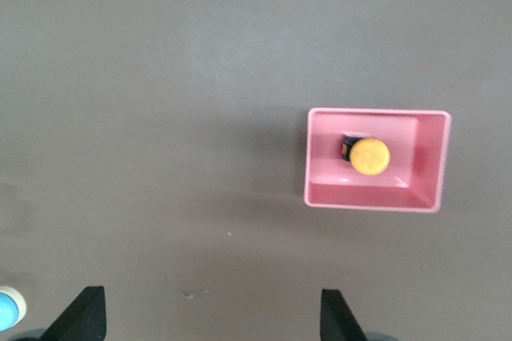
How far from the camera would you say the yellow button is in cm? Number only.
37.9
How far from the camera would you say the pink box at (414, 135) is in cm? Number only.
44.6
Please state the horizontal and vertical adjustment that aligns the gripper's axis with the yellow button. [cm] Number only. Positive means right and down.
(14.6, -4.5)
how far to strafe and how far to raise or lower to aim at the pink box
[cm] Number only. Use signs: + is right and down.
(22.5, -6.2)
